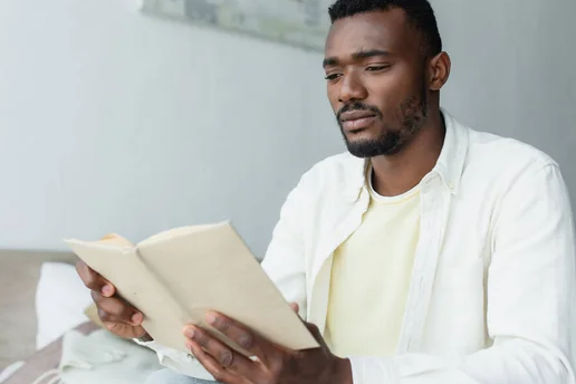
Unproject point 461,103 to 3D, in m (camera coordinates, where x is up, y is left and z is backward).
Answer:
(0.37, -0.73, -2.82)

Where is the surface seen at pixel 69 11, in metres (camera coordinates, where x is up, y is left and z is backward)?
(0.49, 0.59, -1.80)

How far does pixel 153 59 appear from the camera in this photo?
1.93 metres

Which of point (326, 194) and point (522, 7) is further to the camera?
point (522, 7)

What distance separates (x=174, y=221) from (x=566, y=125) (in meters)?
2.32

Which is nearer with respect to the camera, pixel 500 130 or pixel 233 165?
pixel 233 165

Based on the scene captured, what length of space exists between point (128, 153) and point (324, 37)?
2.64ft

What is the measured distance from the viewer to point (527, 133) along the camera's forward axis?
10.5 ft

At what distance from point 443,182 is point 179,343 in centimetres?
54

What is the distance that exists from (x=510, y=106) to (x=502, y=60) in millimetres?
212

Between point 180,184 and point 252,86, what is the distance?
408mm

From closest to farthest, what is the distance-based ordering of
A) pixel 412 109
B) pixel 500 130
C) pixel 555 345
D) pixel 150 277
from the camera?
pixel 150 277 → pixel 555 345 → pixel 412 109 → pixel 500 130

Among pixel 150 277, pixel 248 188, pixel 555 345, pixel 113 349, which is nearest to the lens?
pixel 150 277

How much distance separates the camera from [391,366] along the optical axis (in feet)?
2.93

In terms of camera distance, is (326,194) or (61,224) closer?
(326,194)

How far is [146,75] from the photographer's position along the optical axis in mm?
1924

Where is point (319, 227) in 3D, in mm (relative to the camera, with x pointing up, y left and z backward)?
(-68, -62, -1311)

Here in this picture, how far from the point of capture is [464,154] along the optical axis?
1187 mm

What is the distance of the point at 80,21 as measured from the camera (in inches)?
71.5

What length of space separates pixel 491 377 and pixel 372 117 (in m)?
0.50

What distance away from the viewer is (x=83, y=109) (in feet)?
5.97

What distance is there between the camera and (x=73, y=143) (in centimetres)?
181

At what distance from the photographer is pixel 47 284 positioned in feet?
5.51
